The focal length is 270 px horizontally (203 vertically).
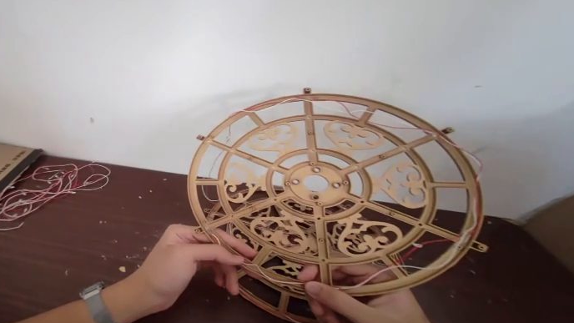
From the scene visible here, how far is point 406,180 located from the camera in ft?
1.063

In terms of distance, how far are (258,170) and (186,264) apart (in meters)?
0.145

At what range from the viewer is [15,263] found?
248 millimetres

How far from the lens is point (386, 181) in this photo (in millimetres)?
321

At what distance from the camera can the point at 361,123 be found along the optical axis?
334 mm

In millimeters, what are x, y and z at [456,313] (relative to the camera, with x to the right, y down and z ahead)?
(177, 235, 431)

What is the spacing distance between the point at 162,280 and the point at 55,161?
40.1cm

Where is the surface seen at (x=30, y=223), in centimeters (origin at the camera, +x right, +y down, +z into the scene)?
(-36.5, 12.9, 29.4)

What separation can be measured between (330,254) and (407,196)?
0.102m

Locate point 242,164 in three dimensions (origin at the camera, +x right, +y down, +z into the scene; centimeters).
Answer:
(-4.8, 0.5, 30.1)

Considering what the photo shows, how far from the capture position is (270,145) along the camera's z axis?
31.3cm

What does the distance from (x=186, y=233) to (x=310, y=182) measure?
0.147 meters

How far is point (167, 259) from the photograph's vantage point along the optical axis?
0.239 metres

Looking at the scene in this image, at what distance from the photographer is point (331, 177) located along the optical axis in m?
0.313

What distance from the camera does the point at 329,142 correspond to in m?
0.322

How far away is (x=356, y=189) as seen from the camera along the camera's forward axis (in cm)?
31.6
